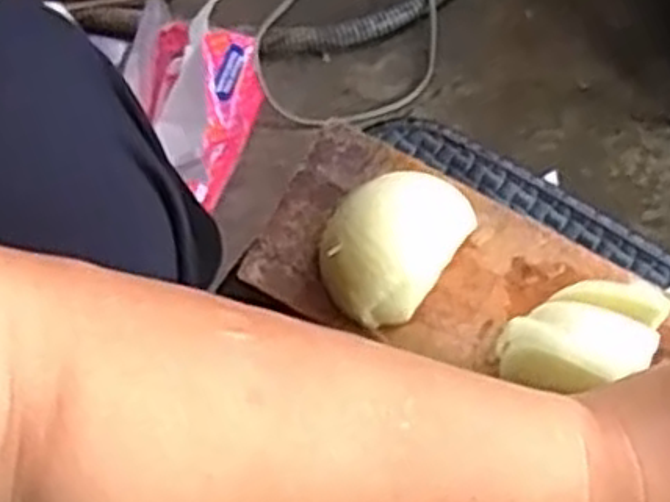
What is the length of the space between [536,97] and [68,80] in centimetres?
55.3

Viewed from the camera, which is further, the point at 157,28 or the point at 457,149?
the point at 157,28

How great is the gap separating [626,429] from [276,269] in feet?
0.62

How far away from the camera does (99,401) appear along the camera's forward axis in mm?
305

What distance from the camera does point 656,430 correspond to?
366 millimetres

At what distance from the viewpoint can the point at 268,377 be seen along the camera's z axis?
330mm

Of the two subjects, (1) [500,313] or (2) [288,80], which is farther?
(2) [288,80]

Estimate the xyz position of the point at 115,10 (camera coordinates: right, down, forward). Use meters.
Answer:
(-0.202, -0.222, 0.935)

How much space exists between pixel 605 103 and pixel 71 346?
0.69m

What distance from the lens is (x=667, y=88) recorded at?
890mm

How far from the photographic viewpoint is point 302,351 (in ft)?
1.12

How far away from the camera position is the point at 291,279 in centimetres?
48.4

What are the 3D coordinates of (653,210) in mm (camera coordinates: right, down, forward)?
(274, -35, 845)

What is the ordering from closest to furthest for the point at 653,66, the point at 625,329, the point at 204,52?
the point at 625,329 < the point at 204,52 < the point at 653,66

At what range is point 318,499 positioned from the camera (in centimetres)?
33.3

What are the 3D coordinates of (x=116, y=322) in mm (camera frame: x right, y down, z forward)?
(-68, 22, 316)

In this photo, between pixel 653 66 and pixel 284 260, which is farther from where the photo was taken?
pixel 653 66

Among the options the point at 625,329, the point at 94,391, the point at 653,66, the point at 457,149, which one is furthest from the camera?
the point at 653,66

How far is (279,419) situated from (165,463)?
38 millimetres

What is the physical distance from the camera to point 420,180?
0.47 meters

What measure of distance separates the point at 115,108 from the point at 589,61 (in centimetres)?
58.7

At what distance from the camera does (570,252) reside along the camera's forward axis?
0.48 m

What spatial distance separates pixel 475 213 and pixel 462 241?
1.6cm
